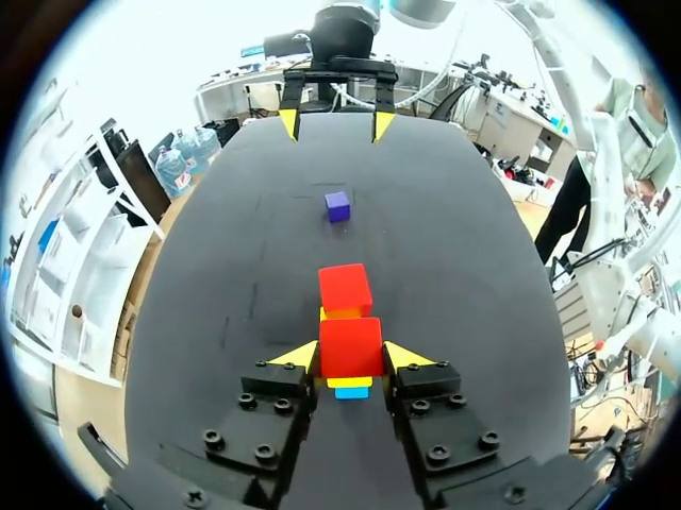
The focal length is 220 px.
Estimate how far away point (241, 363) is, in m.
0.214
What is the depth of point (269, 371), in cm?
7.1
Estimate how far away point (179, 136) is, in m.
1.389
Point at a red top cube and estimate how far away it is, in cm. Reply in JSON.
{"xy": [344, 284], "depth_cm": 14.1}
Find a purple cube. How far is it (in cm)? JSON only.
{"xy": [336, 201], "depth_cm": 30.9}
